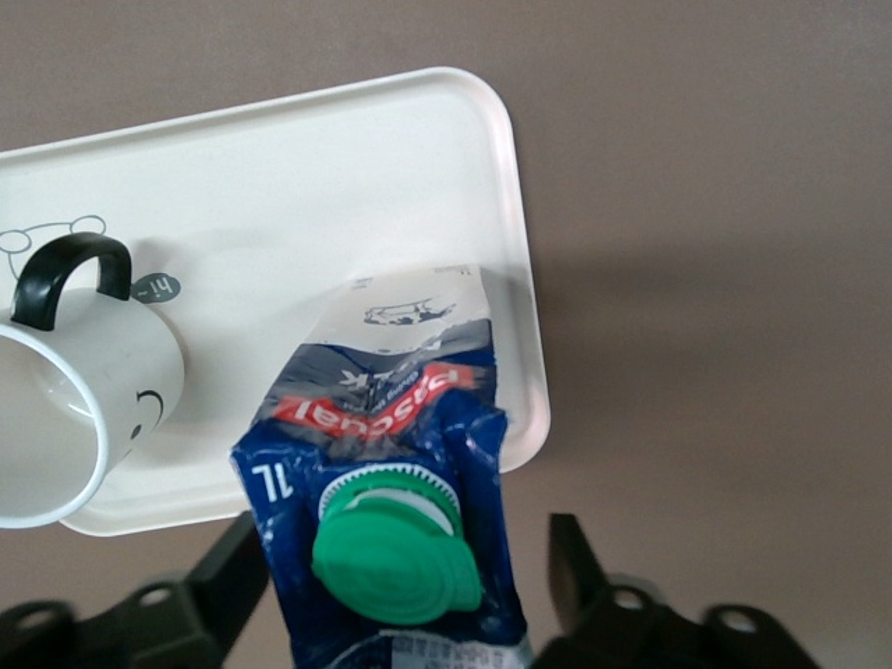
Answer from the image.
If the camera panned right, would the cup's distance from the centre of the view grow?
Yes.

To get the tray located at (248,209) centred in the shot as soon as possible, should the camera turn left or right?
Left.

